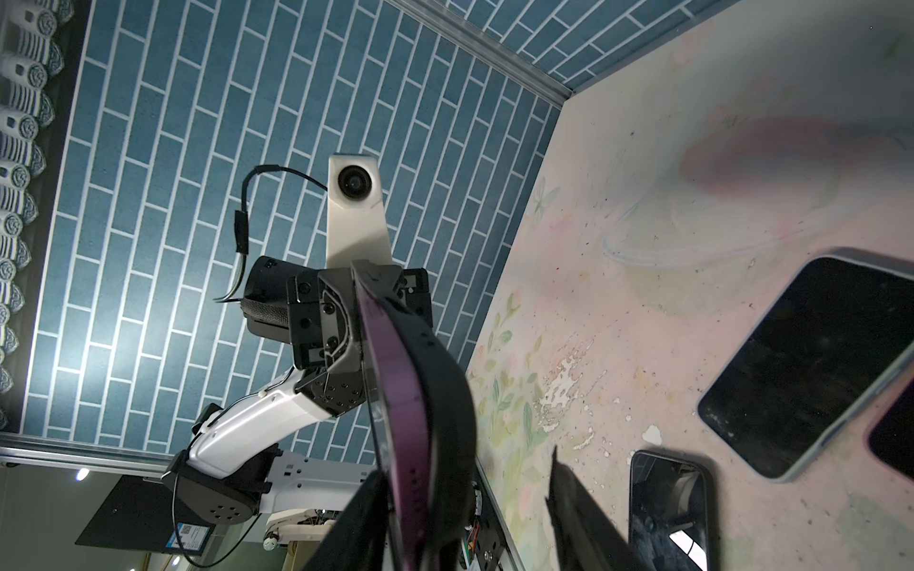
Operator: The phone at (671, 518): offset from the fingertips, in the hand frame? Reply in plain English.
Robot: To land the fingertips on the phone at (671, 518), translate the gripper 183 mm to the right, 199 mm down and 106 mm forward.
